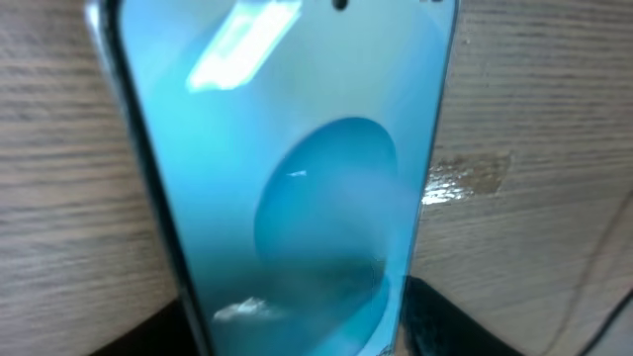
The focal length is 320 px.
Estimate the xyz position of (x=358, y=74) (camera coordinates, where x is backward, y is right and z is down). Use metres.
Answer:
(-0.067, 0.009, -0.022)

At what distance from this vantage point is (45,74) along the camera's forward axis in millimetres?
60

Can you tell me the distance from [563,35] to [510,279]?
112mm

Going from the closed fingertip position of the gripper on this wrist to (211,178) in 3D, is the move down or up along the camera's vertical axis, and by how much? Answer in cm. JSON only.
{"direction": "up", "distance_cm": 3.4}

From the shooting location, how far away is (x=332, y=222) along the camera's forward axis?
79 mm

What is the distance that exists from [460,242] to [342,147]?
82mm

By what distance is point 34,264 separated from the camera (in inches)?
3.03

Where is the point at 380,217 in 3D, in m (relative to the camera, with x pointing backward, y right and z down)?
(-0.086, 0.017, 0.010)

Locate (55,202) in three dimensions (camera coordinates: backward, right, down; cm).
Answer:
(-7.2, -5.9, 0.5)

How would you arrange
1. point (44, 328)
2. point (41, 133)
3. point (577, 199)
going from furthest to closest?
point (577, 199) > point (44, 328) > point (41, 133)

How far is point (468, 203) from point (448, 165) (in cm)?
2.2

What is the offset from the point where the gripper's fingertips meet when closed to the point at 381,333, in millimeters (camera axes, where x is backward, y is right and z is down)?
(-15, 23, 20)

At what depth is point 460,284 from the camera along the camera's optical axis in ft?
0.465

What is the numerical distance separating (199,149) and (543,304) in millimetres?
207

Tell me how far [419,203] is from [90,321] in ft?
0.343

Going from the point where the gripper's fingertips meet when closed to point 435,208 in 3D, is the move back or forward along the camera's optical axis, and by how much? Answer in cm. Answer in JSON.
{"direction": "forward", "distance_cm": 1.7}

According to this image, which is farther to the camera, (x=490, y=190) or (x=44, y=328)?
(x=490, y=190)

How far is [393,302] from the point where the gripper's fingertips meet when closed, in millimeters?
29

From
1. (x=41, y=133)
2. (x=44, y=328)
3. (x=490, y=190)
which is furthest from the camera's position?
(x=490, y=190)

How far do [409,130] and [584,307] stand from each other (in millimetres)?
212

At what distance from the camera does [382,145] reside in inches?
3.03

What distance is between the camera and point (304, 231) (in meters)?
0.077

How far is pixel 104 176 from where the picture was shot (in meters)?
0.072

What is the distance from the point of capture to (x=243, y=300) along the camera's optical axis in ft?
0.254

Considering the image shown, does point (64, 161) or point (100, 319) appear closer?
point (64, 161)

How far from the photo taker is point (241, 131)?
0.063 metres
